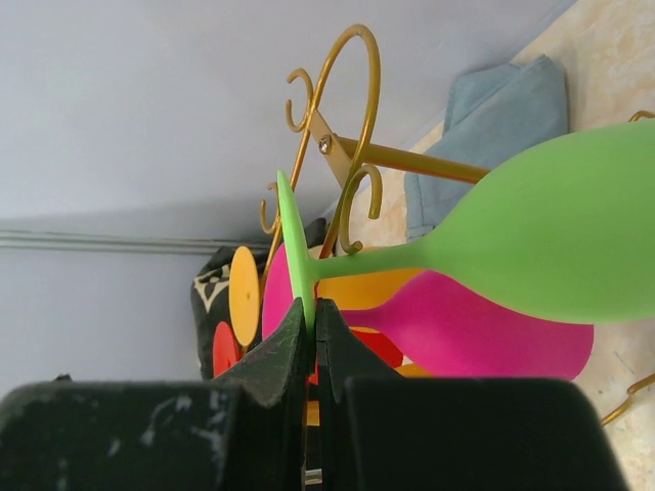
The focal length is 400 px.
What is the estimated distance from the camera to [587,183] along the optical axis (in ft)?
0.39

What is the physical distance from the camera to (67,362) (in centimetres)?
84.1

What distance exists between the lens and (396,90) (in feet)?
1.84

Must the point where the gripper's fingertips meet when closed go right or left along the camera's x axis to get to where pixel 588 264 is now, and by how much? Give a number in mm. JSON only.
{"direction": "right", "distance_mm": 84}

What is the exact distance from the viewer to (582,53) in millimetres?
413

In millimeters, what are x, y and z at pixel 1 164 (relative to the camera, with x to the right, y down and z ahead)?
(-520, -135, 633)

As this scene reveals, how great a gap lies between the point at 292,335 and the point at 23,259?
1.00m

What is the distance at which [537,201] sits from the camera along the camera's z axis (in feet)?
0.41

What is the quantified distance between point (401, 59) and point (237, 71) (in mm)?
208

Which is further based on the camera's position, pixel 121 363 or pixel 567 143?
pixel 121 363

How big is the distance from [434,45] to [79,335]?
887mm

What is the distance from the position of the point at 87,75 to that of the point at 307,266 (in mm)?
502

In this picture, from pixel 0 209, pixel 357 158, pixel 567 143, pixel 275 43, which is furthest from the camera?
pixel 0 209

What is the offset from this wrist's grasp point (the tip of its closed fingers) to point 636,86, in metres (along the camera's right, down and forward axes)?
(0.289, -0.170, 0.217)

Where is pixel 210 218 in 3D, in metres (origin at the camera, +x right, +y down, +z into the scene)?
(-0.265, -0.069, 0.908)

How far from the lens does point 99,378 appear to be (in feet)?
2.81

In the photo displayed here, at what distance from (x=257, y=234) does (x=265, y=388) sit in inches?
38.53

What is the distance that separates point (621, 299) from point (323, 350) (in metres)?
0.10

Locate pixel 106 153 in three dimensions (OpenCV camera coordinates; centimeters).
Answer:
(-35.5, -15.3, 64.0)

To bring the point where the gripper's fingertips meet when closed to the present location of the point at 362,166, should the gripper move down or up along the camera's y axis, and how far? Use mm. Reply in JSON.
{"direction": "up", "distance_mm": 53}

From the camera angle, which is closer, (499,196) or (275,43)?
(499,196)

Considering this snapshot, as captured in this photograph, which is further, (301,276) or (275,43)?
(275,43)

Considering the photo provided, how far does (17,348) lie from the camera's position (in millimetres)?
813

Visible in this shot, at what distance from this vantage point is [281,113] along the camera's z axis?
588 mm

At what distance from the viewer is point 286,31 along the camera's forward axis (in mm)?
452

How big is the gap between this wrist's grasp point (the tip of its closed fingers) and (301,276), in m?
0.02

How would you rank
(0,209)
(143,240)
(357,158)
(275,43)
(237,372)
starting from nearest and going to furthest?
(237,372) < (357,158) < (275,43) < (0,209) < (143,240)
